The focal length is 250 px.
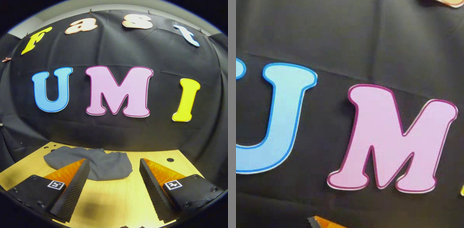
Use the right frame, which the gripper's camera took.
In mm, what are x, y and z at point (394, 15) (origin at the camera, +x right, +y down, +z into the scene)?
(152, -309, 665)

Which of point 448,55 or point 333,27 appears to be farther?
point 448,55

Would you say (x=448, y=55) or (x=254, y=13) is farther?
(x=448, y=55)

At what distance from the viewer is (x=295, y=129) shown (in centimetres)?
55.2

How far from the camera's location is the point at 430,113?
2.193 feet

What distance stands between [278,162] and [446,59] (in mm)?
582

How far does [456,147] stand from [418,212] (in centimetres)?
24.2

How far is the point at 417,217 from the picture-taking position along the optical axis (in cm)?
70.3

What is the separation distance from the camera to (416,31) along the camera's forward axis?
2.222ft

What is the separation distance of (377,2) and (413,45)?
173mm

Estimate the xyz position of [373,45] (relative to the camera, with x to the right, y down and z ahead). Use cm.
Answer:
(7.2, -20.2, 64.3)

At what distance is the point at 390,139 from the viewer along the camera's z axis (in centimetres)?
62.6

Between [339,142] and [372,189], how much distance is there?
0.574ft

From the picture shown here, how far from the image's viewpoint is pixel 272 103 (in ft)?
1.749

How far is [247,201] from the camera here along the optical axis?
21.65 inches

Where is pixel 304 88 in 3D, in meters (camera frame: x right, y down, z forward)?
(-0.104, -0.067, 0.562)

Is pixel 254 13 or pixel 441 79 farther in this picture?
pixel 441 79

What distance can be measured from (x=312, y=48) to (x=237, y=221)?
0.556 meters

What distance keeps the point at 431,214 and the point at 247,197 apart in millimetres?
575

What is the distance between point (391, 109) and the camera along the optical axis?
0.628m

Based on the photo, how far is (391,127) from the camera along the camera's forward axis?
626 millimetres
